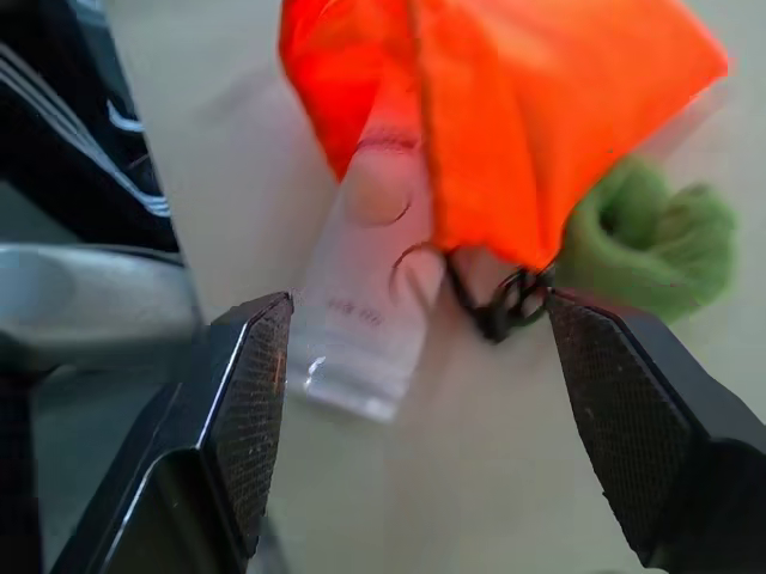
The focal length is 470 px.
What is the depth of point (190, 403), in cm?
6.3
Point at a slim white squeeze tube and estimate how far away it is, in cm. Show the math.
Position in the image: (360, 322)
Edges: (322, 233), (442, 273)
Size in pixels = sqrt((442 - 322)^2 + (273 - 233)^2) = 126 px
Real size ≈ 4.4 cm
Distance from the camera = focal length * real size / size in pixels = 470 * 4.4 / 126 = 16.4 cm
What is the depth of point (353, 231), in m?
0.164
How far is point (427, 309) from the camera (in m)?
0.163
